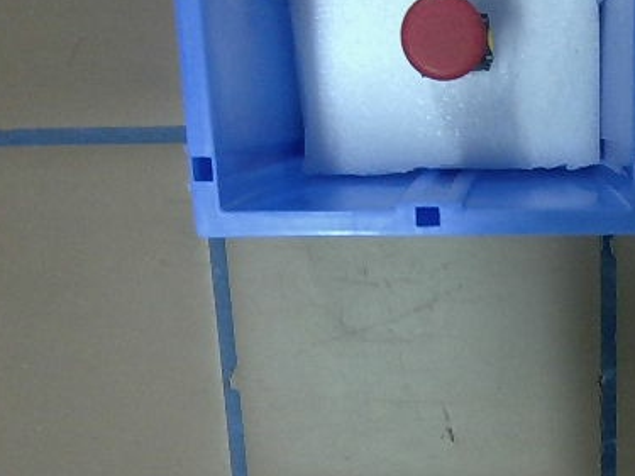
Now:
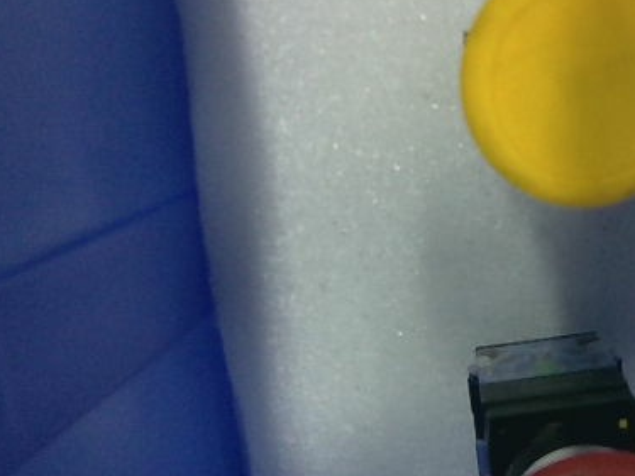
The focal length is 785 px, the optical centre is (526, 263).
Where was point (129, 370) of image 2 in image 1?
out of view
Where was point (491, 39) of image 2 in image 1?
out of view
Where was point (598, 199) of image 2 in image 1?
out of view
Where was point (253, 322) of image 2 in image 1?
[306, 6]
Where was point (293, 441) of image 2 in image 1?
[326, 71]
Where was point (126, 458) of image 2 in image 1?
[254, 30]
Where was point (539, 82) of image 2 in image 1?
out of view
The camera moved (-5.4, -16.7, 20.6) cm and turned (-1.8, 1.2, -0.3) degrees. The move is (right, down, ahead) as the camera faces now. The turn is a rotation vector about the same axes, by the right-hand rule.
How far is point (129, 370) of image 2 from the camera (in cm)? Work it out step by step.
Same point in image 1: out of view, so can't triangulate
Depth ≈ 16.7 cm
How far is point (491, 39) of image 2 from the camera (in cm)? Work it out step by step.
Same point in image 1: out of view, so can't triangulate
Depth ≈ 11.8 cm
